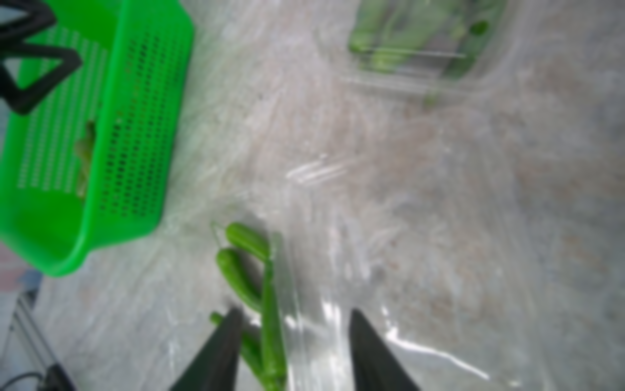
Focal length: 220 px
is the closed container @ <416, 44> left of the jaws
No.
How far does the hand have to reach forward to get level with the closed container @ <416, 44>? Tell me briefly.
12.9 cm forward.
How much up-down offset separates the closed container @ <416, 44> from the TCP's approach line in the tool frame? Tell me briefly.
Should be 10.8 cm up.
